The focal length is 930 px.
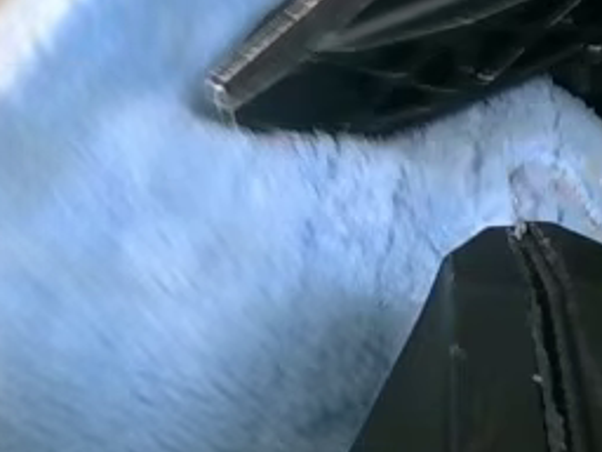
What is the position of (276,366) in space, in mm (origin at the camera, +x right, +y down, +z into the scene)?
(-2, 16, 106)

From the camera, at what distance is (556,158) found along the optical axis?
6.31 inches

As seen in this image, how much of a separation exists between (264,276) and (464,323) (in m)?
0.047

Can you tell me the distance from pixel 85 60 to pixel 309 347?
72 millimetres

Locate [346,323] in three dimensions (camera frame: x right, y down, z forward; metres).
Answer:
(0.006, 0.011, 0.111)

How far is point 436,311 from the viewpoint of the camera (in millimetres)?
77

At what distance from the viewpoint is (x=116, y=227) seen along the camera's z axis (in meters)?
0.118

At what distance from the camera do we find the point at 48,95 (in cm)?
13.8

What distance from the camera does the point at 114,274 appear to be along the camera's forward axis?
0.367 ft

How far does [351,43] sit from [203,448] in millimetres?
70

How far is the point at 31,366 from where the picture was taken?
100 millimetres

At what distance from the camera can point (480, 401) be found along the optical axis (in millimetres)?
66

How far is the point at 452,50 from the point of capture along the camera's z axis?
0.154 m

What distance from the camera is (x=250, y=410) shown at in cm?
10.2

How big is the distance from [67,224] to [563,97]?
101mm

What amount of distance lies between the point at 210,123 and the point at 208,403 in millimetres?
49

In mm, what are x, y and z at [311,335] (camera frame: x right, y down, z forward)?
(2, 13, 110)
